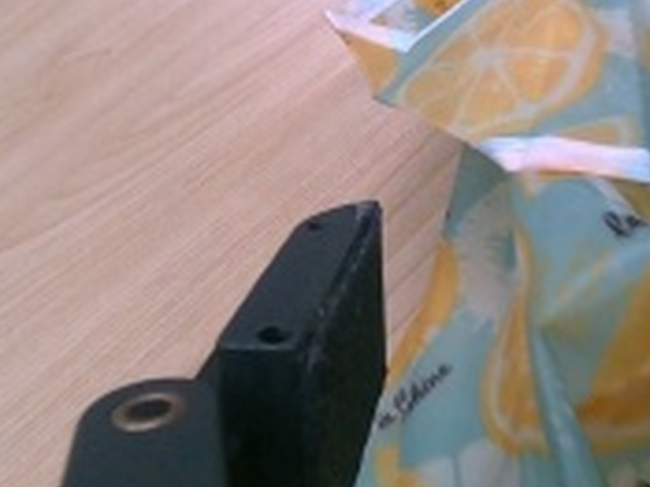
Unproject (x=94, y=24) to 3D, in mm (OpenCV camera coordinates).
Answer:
(-93, -92, 358)

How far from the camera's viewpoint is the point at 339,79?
289 millimetres

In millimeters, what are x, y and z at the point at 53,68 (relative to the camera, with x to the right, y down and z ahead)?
(-106, -71, 350)

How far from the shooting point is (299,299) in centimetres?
8.2

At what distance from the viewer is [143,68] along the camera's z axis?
33.0cm

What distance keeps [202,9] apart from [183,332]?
14.9cm

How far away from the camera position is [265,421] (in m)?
0.076

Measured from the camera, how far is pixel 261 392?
7.5 cm

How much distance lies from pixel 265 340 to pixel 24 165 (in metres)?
0.269

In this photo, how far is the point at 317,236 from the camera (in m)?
0.097

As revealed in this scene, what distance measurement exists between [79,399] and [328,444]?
19.0cm

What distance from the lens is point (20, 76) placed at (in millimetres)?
354

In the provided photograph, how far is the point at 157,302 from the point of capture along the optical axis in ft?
0.862

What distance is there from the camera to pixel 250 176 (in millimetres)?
279

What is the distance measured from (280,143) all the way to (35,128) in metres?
0.107

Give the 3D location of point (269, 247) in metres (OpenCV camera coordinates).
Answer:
(-0.016, 0.001, 0.259)

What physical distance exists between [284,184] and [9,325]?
97mm

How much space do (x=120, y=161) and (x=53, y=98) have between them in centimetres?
5.4
